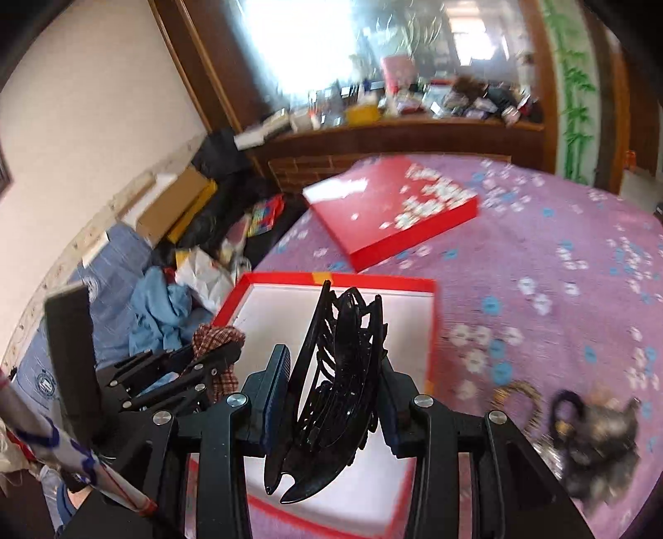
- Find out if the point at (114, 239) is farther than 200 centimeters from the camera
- nope
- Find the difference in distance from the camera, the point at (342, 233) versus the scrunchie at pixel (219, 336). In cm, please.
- Depth difference is 16.1 centimeters.
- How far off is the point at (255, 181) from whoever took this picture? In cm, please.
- Estimated at 113.8 centimeters.
